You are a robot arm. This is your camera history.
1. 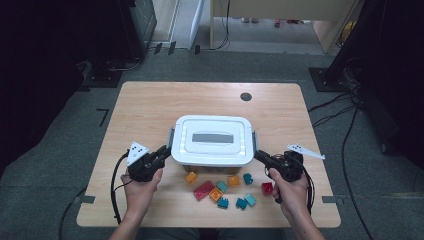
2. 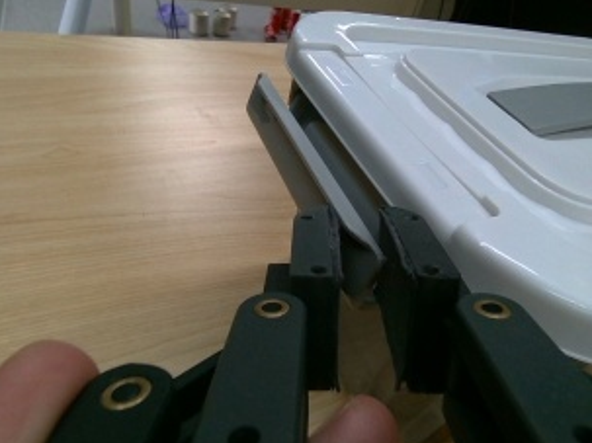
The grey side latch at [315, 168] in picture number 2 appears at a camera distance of 103 mm.
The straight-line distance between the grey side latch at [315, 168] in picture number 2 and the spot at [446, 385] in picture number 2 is 56 mm.
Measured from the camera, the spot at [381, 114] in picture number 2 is 119 mm away.
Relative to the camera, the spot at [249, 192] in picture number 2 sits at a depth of 289 mm.
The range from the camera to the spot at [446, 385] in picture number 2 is 72 mm.
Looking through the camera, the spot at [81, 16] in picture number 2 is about 1474 mm away.
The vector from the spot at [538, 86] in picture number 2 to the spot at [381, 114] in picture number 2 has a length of 89 mm.
